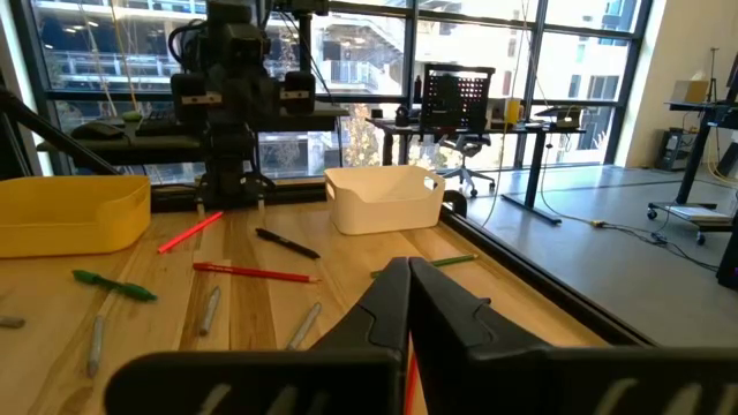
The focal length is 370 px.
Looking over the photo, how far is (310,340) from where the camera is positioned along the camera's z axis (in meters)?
0.363

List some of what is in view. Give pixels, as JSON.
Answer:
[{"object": "thin red strip", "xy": [411, 386]}]

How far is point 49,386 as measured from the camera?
11.71 inches

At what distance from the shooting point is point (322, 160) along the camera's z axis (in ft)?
11.525

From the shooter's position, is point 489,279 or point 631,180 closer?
point 489,279

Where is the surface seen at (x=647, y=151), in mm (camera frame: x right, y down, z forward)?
(3367, -700, 4587)

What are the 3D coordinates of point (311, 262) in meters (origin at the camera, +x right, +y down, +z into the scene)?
(-0.088, 0.075, 0.517)

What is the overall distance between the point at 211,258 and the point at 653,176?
17.232ft

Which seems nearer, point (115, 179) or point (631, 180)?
point (115, 179)

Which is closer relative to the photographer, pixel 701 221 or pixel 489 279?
pixel 489 279

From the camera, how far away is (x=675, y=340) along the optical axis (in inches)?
64.24

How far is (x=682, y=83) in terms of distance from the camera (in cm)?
268.0

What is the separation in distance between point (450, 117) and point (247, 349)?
2.353 m

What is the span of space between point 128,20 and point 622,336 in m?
3.745

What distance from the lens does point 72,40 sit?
288.2 centimetres

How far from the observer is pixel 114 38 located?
9.677ft

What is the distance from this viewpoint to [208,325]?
1.218 ft

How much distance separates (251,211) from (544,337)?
0.524m
